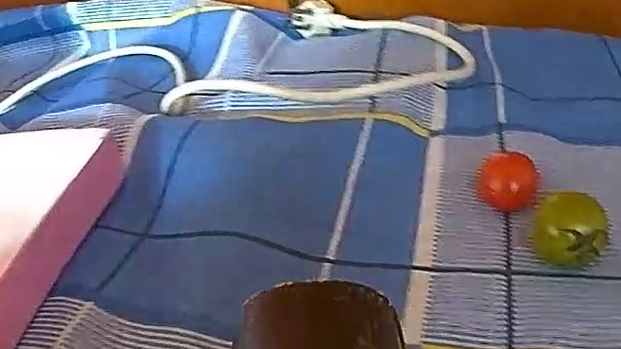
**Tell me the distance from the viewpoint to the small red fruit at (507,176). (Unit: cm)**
25.8 centimetres

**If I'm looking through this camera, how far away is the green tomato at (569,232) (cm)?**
21.7 centimetres

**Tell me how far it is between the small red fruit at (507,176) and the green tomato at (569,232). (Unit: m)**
0.050 metres

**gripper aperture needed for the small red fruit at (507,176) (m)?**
0.030 metres

